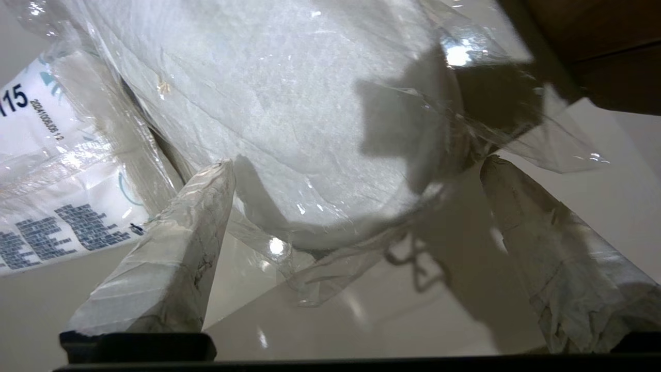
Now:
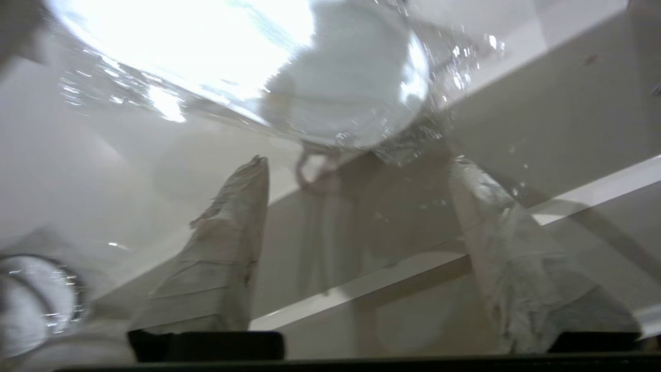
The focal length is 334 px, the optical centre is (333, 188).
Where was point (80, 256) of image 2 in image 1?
out of view
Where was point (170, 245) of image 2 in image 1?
out of view
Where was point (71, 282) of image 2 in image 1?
out of view
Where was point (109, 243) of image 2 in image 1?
out of view
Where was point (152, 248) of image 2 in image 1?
out of view
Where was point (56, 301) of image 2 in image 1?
out of view
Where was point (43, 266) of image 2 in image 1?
out of view
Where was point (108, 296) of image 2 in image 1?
out of view
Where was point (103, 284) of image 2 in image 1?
out of view
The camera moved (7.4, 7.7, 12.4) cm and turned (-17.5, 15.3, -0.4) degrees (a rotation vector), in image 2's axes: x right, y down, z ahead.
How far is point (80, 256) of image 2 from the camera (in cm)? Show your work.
Same point in image 1: out of view, so can't triangulate
Estimated depth ≈ 41.7 cm
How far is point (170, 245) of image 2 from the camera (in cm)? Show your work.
Same point in image 1: out of view, so can't triangulate
Estimated depth ≈ 39.5 cm
